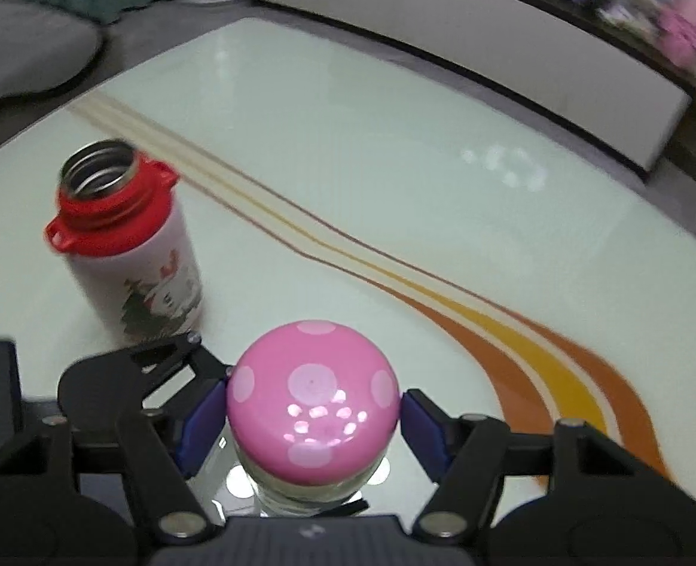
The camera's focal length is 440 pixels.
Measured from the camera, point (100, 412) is 16.1 centimeters away.
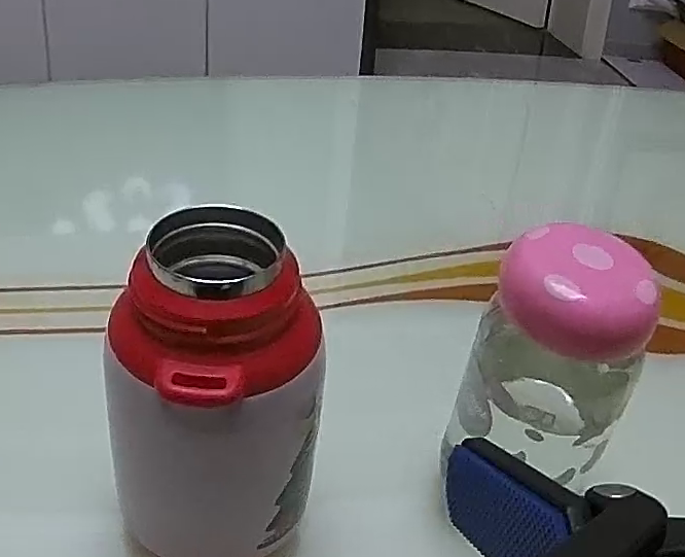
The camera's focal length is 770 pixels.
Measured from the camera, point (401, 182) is 57.1 centimeters away.
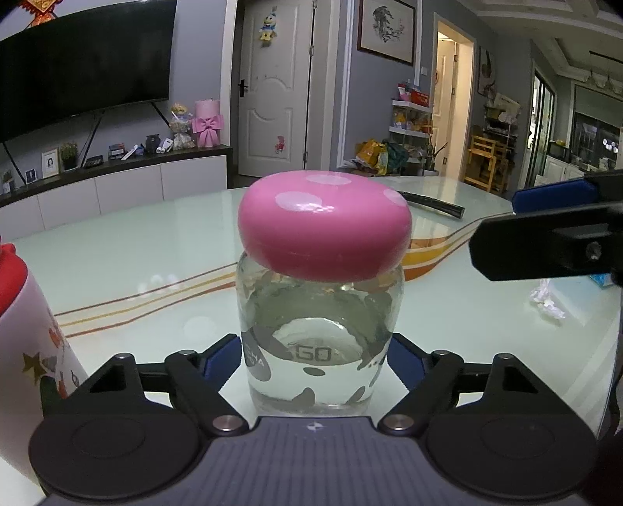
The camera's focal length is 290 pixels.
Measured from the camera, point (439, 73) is 257.4 centimeters away.
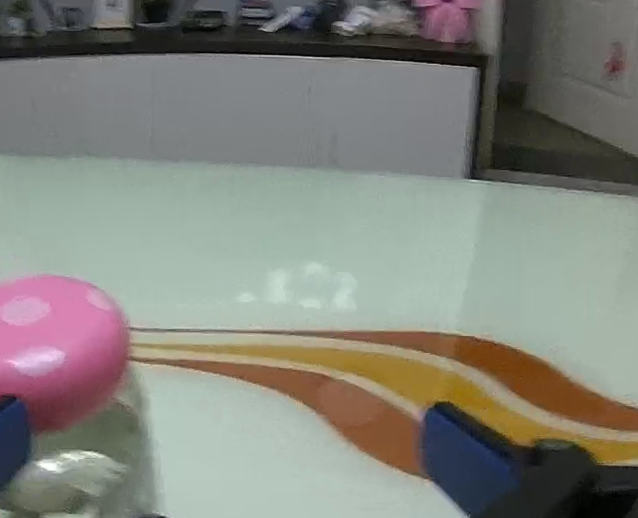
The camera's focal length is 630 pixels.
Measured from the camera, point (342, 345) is 38.6 centimeters away.
